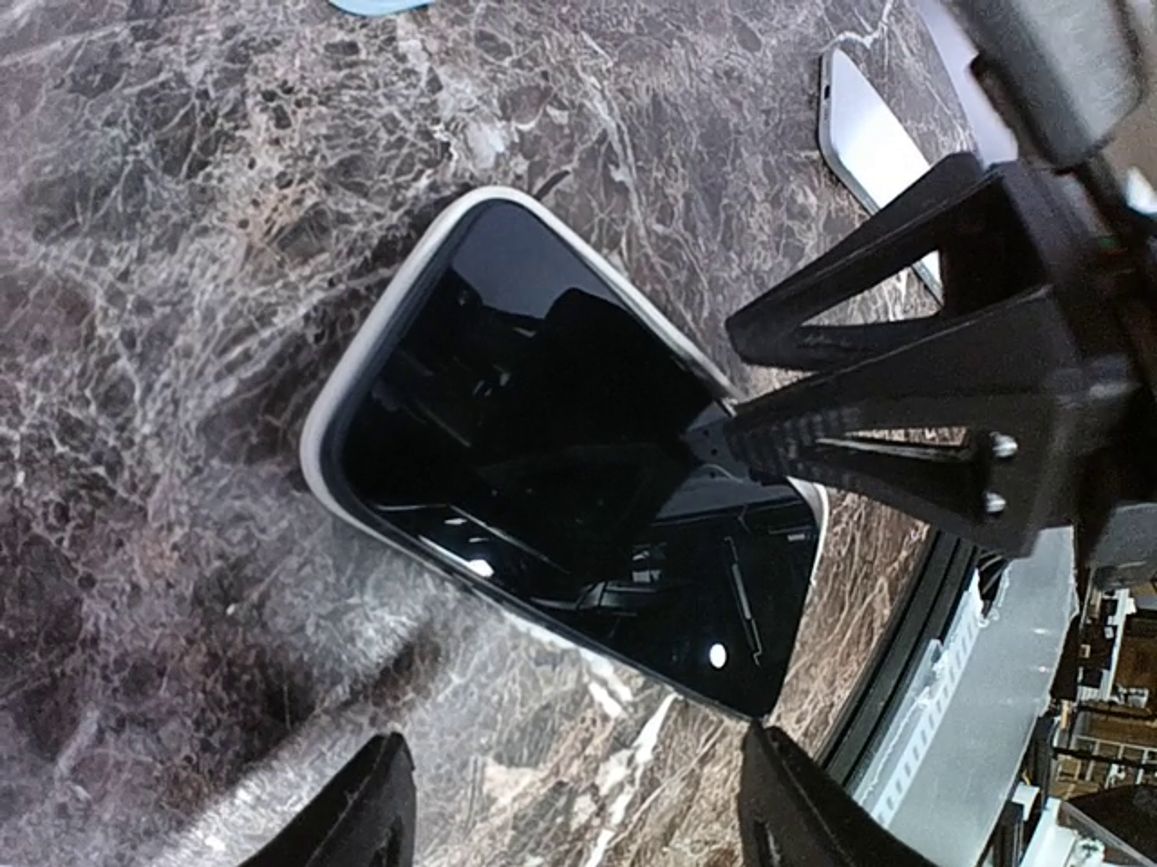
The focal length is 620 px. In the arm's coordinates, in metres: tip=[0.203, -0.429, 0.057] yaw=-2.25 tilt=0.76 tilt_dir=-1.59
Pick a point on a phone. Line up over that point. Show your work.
Phone: at (508, 407)
Where the gripper would land: (459, 688)
Offset right in the image ≈ 0.006 m
Offset up in the image ≈ 0.060 m
Image right, in the arm's axes = (cos(yaw), sin(yaw)) = (cos(-2.25), sin(-2.25)) = (-0.628, -0.778)
Image up, in the arm's axes = (-sin(yaw), cos(yaw)) = (0.778, -0.628)
Move = offset right × image right + offset up × image up = 0.006 × (-0.628, -0.778) + 0.060 × (0.778, -0.628) = (0.043, -0.042) m
Goal = tip + move = (0.203, -0.429) + (0.043, -0.042) = (0.246, -0.471) m
Length of the move = √(0.043² + (-0.042)²) = 0.060 m
Already lined up (within 0.02 m)? 0.060 ≥ 0.02, so no
